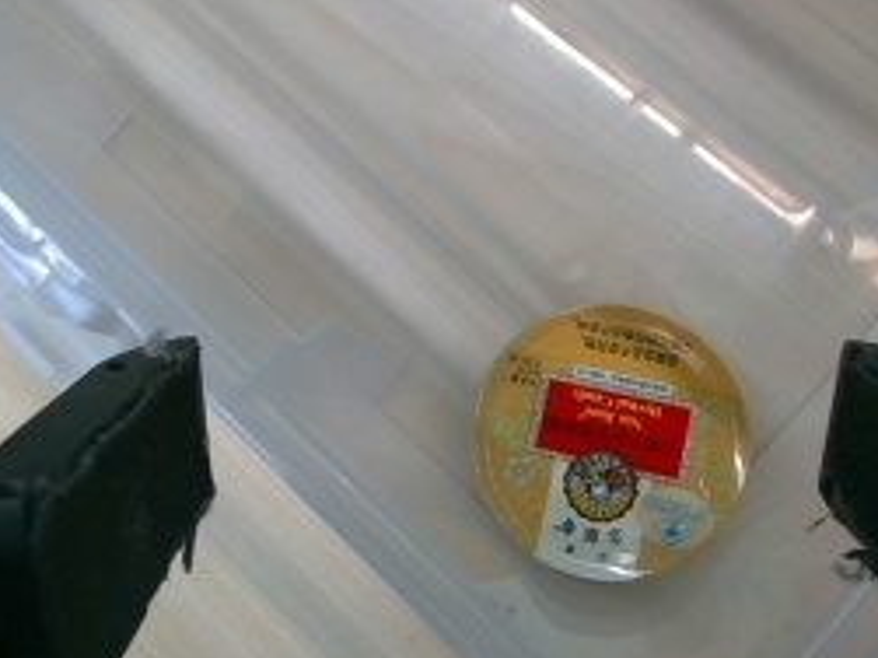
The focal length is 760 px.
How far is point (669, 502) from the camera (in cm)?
18.6
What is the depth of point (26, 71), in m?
0.249
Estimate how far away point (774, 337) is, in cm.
21.7
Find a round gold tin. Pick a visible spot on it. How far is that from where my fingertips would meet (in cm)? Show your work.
Where the fingertips would meet: pixel (510, 376), depth ≈ 11.2 cm
Round gold tin: pixel (617, 439), depth ≈ 18.9 cm
Forward = object depth − fingertip depth = 18.9 − 11.2 = 7.7 cm
Right of the fingertips ≈ 3.3 cm
Down from the fingertips ≈ 2.0 cm
Distance = √(forward² + right² + down²) = √(7.7² + 3.3² + 2.0²) = 8.6 cm
